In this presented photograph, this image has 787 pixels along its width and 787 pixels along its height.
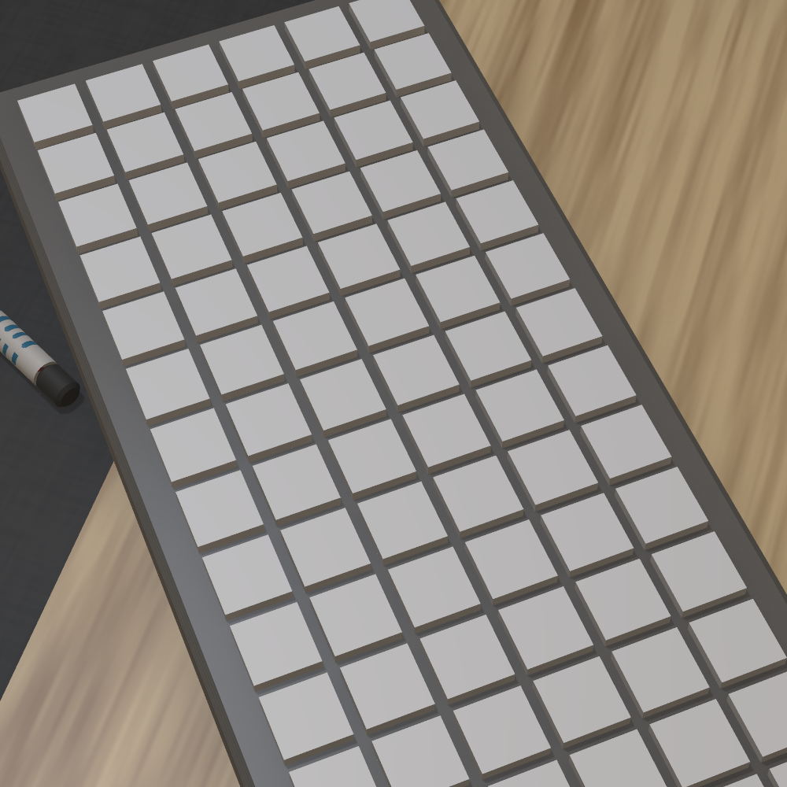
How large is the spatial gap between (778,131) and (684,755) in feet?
0.652

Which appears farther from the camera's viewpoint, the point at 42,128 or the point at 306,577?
the point at 42,128

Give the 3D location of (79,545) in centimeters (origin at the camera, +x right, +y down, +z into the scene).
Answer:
(-7.5, 3.6, 49.2)

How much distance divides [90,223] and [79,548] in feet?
0.287

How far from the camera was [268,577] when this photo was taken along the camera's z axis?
0.467m

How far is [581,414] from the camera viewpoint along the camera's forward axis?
1.613 ft

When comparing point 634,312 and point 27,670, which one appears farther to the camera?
point 634,312

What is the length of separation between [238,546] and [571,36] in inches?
7.78

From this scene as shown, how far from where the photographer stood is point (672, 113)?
1.866 feet

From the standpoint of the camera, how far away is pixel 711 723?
445mm

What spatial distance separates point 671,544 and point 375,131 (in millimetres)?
142

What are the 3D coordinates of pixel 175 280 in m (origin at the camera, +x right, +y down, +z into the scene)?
(-0.055, -0.028, 0.517)

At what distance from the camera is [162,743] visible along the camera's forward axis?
0.463 m

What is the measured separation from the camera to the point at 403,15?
0.568 meters

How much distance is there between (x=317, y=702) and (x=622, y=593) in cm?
7.3

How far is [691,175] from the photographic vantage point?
55.6 cm

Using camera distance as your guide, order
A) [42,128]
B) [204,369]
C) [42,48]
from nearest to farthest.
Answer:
1. [204,369]
2. [42,128]
3. [42,48]

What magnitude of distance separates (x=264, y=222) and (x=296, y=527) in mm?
91

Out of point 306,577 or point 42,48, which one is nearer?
point 306,577

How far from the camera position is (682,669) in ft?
1.486

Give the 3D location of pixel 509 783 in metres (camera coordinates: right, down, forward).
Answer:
(0.025, 0.083, 0.438)

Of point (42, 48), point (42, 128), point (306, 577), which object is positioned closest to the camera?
point (306, 577)

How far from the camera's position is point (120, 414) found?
1.630 feet
